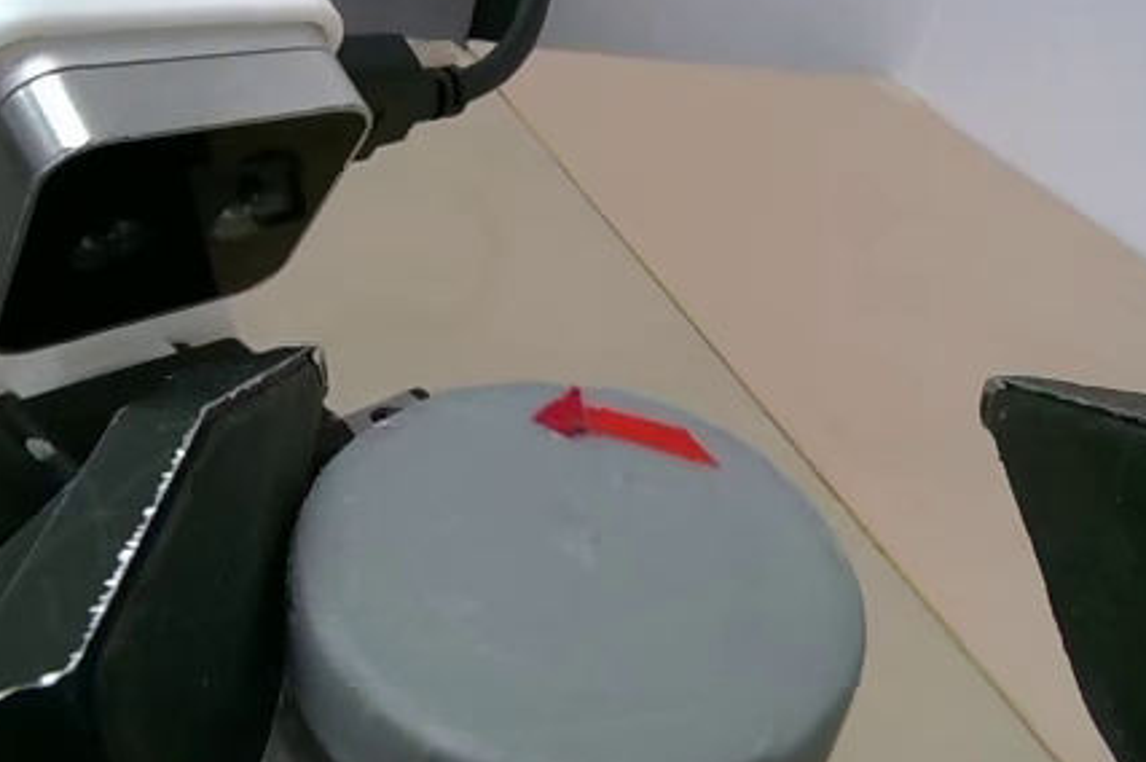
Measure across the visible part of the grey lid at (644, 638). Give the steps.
Actual span: about 4.4 cm
Edges: (289, 583), (862, 673)
Apparent span = sqrt((862 - 289)^2 + (673 - 583)^2) = 580 px
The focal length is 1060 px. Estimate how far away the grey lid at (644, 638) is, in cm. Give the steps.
Distance from the camera = focal length * actual span / apparent span = 1060 * 4.4 / 580 = 8.0 cm
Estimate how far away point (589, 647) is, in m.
0.08
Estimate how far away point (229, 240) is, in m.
0.13
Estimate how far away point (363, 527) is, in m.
0.08
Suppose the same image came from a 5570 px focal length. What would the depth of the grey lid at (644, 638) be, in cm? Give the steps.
Distance from the camera = focal length * actual span / apparent span = 5570 * 4.4 / 580 = 42.3 cm
